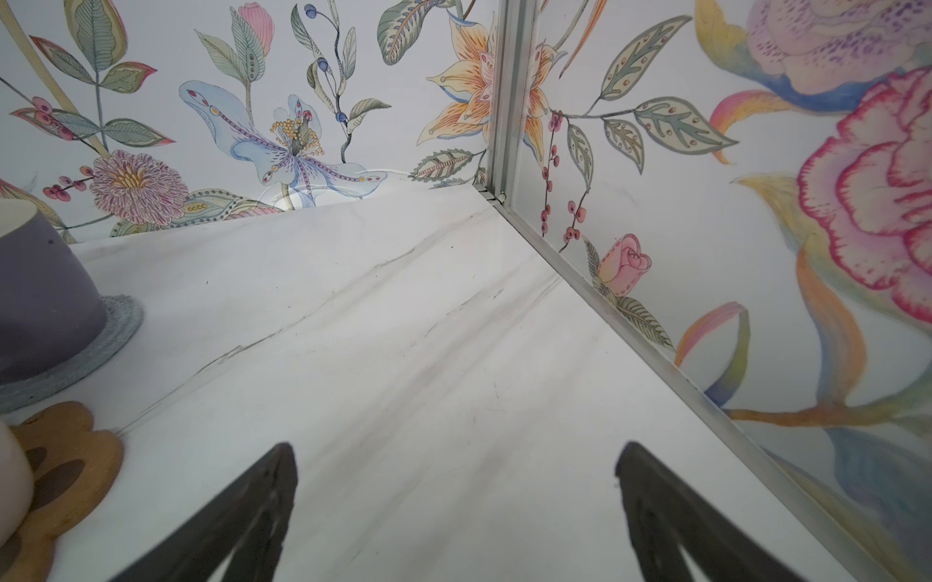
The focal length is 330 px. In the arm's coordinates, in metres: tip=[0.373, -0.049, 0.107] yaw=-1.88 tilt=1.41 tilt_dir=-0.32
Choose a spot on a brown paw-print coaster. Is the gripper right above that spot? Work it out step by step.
Brown paw-print coaster: at (73, 453)
Going straight down, the gripper lands at: (447, 571)
Gap right in the image: about -0.210 m
Gap up in the image: about 0.049 m
Image right, in the arm's axes = (cos(yaw), sin(yaw)) = (cos(-1.88), sin(-1.88)) = (-0.304, -0.953)
Image up, in the arm's axes = (-sin(yaw), cos(yaw)) = (0.953, -0.304)
Move = gap right * image right + gap up * image up = -0.210 * (-0.304, -0.953) + 0.049 * (0.953, -0.304) = (0.111, 0.185) m
New position = tip + move = (0.373, -0.049) + (0.111, 0.185) = (0.484, 0.136) m
Distance to move = sqrt(0.111^2 + 0.185^2) = 0.216 m
Lined up (within 0.02 m)? 0.216 >= 0.02, so no
